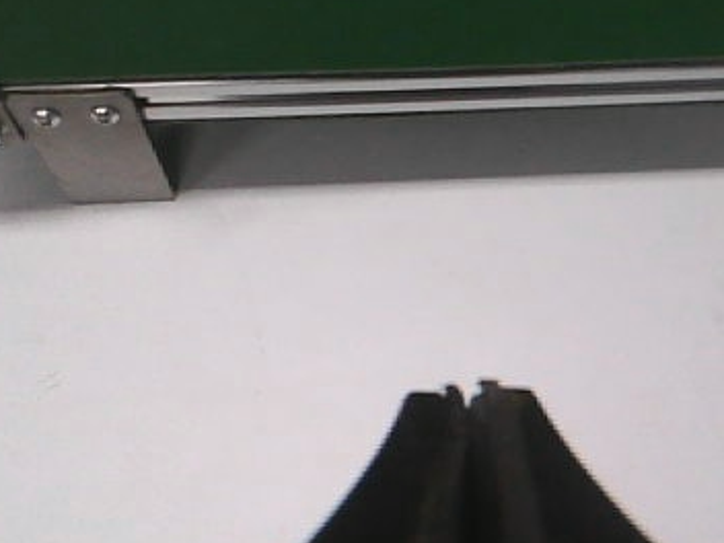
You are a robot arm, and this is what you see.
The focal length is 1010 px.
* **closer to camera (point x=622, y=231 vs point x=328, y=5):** Point x=328, y=5.
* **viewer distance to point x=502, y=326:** 0.331 m.
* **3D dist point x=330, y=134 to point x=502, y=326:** 0.092 m.
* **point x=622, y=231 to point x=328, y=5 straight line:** 0.128 m.
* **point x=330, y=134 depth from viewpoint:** 0.358 m.
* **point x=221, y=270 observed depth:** 0.340 m.
